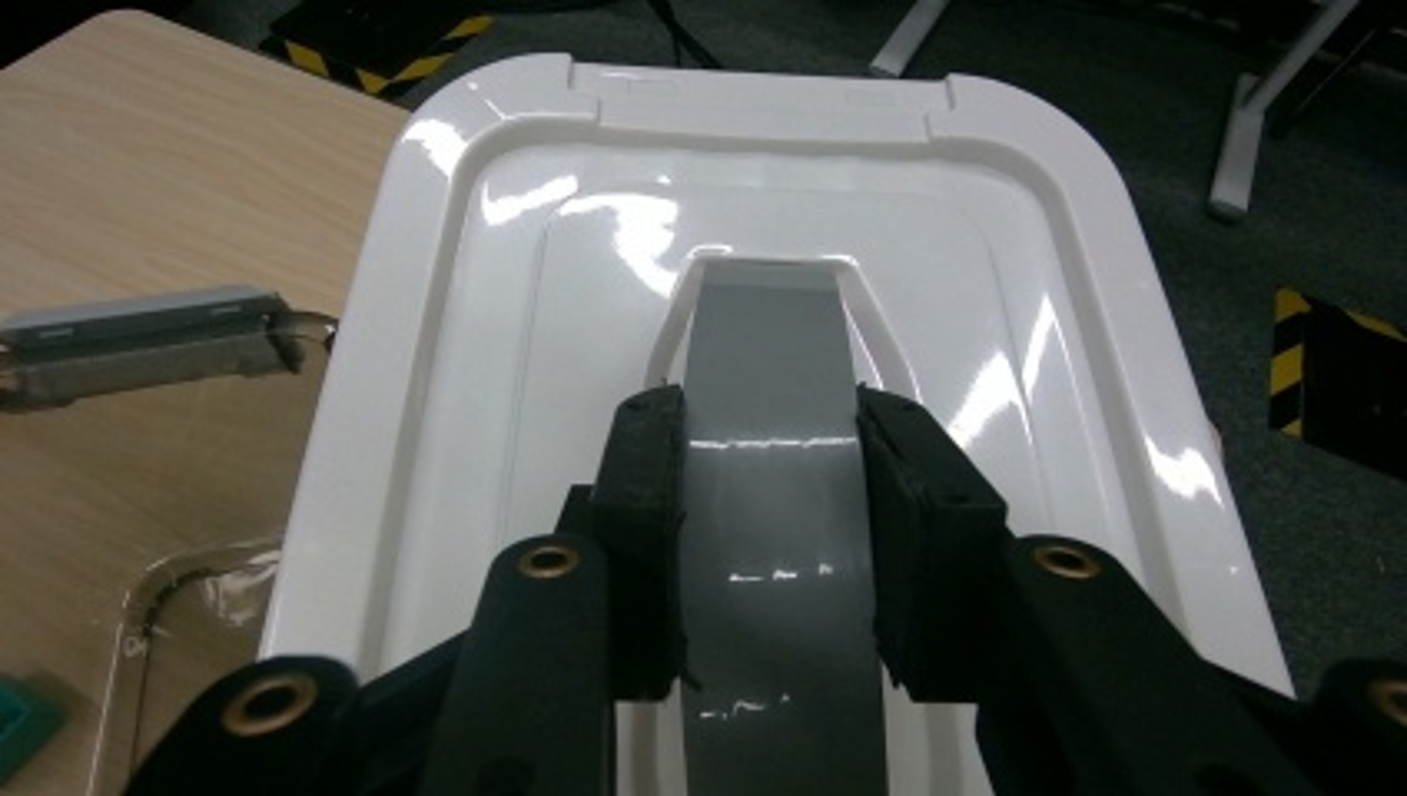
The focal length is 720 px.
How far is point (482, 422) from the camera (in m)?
0.167
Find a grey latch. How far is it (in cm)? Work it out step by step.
Position in the image: (114, 346)
Edges: (140, 300), (151, 386)
Apparent size = sqrt((151 - 140)**2 + (386 - 300)**2) = 87 px
Real size ~ 3.1 cm
Distance = focal length * real size / apparent size = 720 * 3.1 / 87 = 25.7 cm
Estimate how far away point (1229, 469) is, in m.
1.165
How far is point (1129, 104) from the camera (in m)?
1.637
